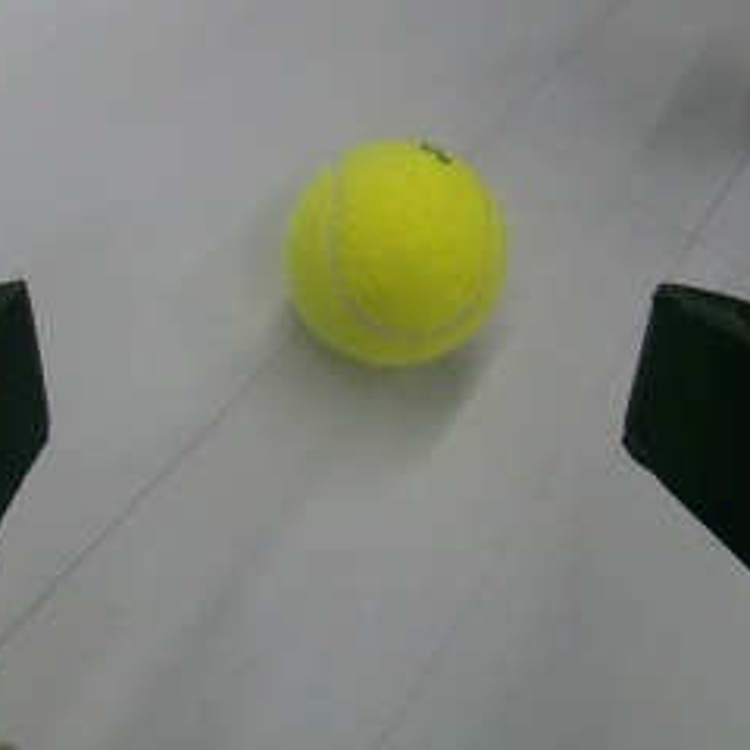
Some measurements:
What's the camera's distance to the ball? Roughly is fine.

7 inches.

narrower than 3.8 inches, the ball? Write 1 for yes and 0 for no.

1

